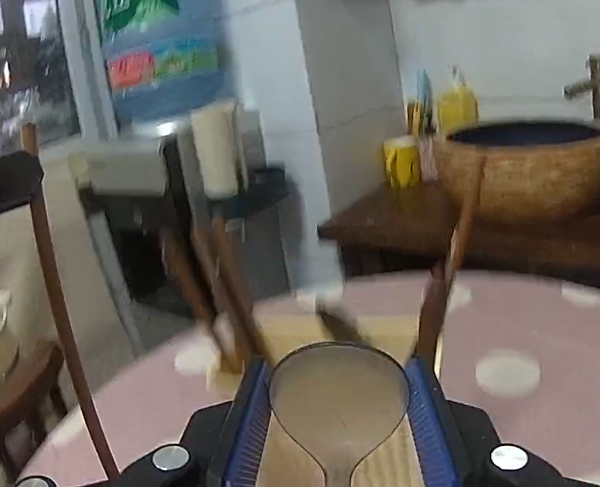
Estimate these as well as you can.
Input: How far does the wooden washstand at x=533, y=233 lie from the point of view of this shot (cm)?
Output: about 73.5 cm
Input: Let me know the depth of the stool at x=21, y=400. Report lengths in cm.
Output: about 53.9 cm
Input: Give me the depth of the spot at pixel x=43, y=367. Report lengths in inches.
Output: about 23.7 in
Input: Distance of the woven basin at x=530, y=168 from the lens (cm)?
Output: about 70.6 cm
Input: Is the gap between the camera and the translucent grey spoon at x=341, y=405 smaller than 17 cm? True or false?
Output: true
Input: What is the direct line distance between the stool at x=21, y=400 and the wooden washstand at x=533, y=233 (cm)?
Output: about 83.0 cm
